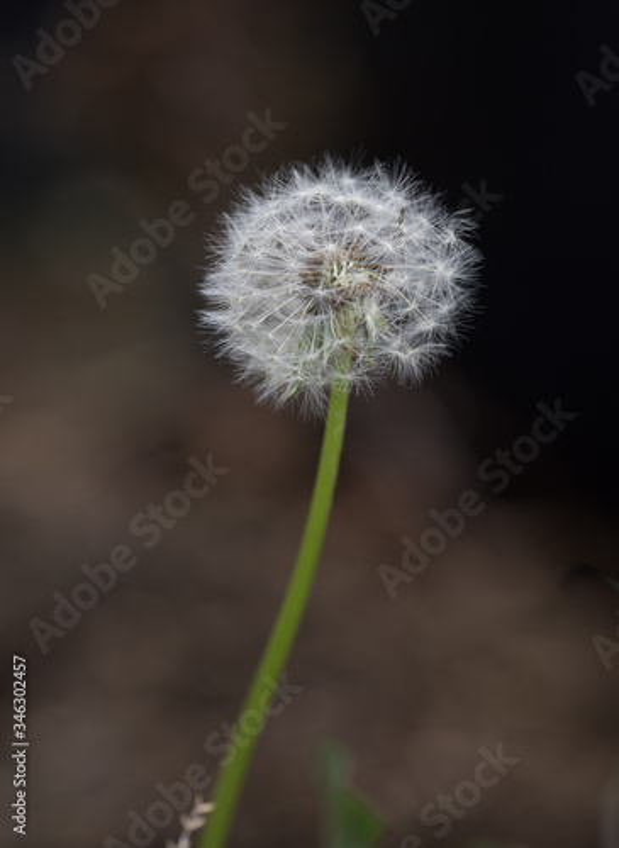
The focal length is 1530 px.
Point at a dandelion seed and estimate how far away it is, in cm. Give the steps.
Location: (340, 282)
Edge pixels: (200, 319), (468, 245)
Apparent span = √((468 − 200)² + (319 − 245)²) = 278 px
Real span ≈ 4.4 cm
Distance from the camera = focal length × real span ÷ apparent span = 1530 × 4.4 ÷ 278 = 24.2 cm
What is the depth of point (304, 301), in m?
0.235
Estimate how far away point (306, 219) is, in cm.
24.5
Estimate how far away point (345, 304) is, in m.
0.227
